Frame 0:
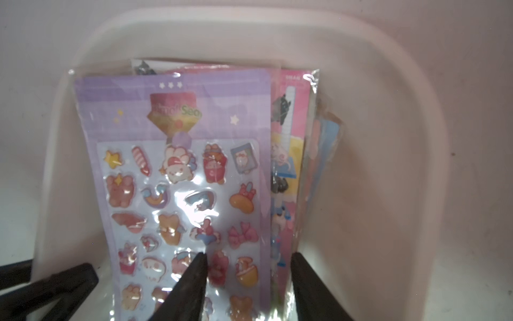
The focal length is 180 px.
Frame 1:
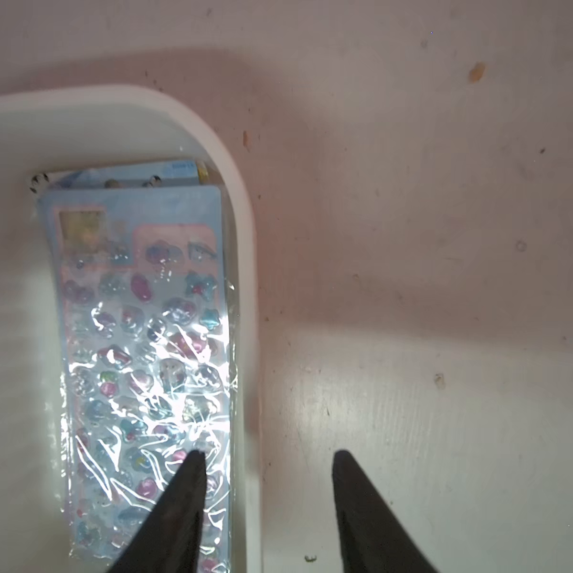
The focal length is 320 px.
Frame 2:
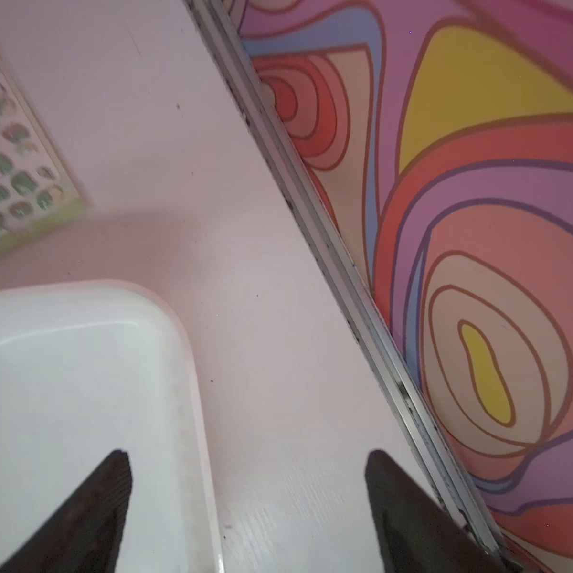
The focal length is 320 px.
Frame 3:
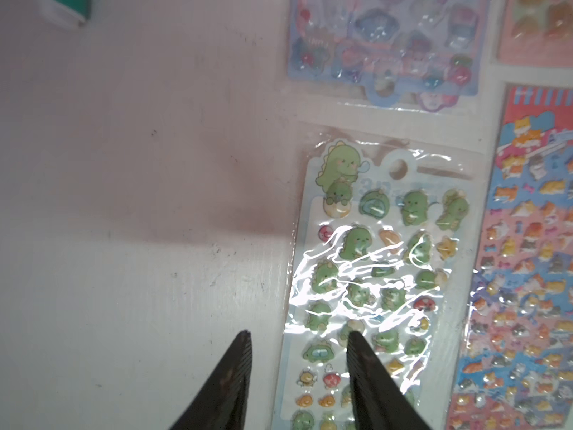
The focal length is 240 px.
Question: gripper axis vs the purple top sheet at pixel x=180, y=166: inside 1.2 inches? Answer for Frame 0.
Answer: no

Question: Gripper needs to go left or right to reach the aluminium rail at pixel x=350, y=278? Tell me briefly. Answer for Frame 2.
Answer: The aluminium rail at pixel x=350, y=278? right.

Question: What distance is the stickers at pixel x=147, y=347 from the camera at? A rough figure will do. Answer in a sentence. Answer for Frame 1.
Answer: I'd estimate 7 inches.

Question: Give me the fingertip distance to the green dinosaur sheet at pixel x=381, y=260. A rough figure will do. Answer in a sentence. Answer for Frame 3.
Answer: I estimate 3 inches.

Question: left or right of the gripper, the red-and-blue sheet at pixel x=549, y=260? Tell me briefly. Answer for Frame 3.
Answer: Looks like right.

